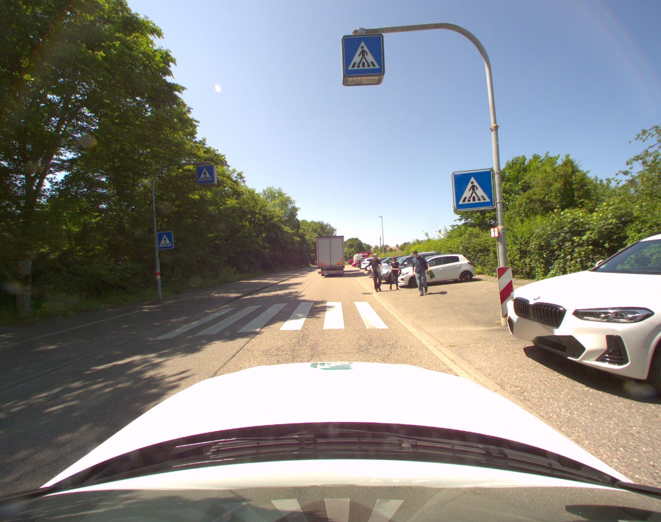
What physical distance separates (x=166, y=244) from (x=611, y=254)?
13.9m

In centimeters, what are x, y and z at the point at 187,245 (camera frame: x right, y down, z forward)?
(-990, -101, 1805)

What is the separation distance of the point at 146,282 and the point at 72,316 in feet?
20.3

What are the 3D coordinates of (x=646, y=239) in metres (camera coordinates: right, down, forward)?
(4.62, -0.31, 3.90)

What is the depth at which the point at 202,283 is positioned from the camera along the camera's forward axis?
61.7ft

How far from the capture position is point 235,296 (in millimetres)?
12989

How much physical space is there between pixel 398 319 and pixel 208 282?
16.7m

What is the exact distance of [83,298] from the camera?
1017 centimetres

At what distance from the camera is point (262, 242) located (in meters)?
37.6

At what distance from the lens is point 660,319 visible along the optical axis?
8.42 feet

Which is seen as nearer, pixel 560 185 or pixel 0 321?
pixel 0 321

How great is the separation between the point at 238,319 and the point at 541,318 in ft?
22.4

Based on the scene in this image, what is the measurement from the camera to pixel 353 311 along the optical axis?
802 centimetres

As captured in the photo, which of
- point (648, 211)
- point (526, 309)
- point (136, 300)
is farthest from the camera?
point (136, 300)

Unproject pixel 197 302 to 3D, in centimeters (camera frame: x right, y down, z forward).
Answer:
(-604, 184, 1183)

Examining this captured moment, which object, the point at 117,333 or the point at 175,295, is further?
the point at 175,295

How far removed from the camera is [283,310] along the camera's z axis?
844 centimetres

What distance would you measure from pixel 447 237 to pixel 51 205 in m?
23.5

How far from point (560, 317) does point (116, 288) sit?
1579 centimetres

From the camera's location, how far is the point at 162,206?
17.1 meters

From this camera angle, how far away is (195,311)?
32.4ft

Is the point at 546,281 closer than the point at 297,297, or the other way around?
the point at 546,281

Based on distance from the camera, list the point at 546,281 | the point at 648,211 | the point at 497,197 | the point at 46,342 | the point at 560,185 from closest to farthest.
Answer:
the point at 546,281
the point at 46,342
the point at 648,211
the point at 560,185
the point at 497,197
